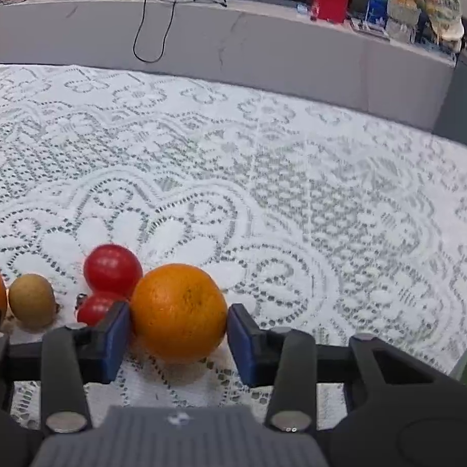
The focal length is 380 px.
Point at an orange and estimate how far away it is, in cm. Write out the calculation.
Location: (178, 306)
Edge pixels: (178, 264), (178, 363)
Size in the image = 363 - 264 = 99 px
Physical size ~ 3.8 cm
Depth = focal length * physical size / size in the image = 380 * 3.8 / 99 = 14.6 cm
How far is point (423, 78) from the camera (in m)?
1.162
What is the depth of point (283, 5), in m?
1.348
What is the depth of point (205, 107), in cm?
38.1
